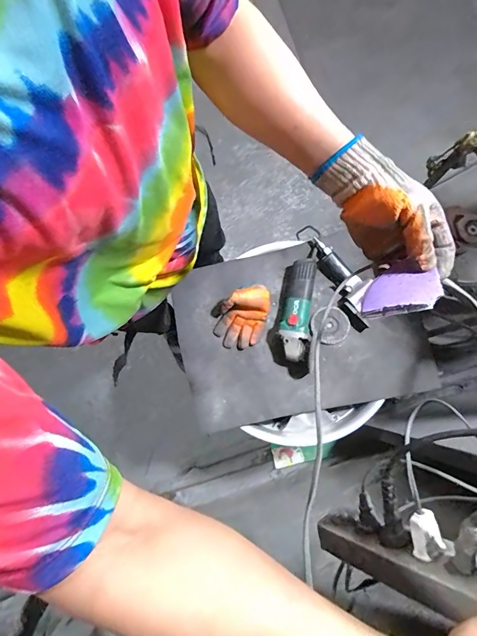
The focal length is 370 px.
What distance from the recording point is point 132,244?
1.307ft

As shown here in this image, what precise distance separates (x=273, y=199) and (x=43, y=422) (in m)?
1.290

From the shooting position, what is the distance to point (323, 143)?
0.388 meters

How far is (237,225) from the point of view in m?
1.366

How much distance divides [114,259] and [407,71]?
6.408 feet

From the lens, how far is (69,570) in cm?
20.5

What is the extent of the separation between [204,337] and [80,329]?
488mm

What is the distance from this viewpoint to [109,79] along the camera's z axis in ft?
0.804

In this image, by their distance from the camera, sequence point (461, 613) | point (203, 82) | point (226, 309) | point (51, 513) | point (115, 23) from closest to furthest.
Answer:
point (51, 513) → point (115, 23) → point (461, 613) → point (203, 82) → point (226, 309)

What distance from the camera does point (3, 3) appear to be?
7.04 inches

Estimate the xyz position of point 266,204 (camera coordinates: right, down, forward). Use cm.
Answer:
(10.6, -42.3, 137.3)

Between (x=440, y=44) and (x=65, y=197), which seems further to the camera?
(x=440, y=44)

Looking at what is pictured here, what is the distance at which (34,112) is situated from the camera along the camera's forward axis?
0.210 metres

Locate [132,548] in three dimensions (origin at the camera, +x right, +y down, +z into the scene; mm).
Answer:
(-65, 142, 226)

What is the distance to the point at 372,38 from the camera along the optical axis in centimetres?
175.2

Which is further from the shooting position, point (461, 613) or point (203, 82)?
point (203, 82)

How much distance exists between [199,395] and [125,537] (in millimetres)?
630

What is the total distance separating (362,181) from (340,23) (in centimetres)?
191.2

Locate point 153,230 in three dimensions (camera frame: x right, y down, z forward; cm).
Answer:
(-9.4, -9.7, 40.6)

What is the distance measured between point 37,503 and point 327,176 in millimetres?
395

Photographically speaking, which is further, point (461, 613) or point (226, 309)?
point (226, 309)

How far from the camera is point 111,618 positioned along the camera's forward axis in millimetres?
207

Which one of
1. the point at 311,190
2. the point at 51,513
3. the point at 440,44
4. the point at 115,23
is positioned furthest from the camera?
the point at 440,44
